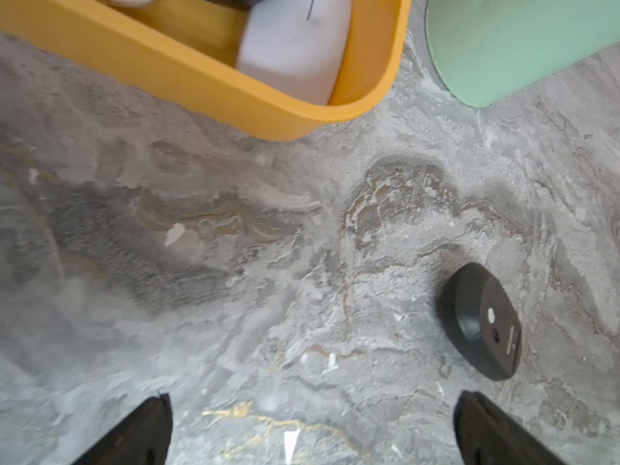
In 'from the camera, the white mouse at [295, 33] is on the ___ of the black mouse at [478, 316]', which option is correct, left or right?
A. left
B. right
A. left
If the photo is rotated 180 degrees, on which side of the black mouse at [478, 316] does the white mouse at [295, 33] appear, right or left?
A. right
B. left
A. right
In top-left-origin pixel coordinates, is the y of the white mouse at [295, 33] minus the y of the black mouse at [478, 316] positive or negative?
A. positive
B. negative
B. negative
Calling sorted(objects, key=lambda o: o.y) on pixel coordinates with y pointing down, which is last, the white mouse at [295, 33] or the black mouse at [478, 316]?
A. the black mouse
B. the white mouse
A. the black mouse
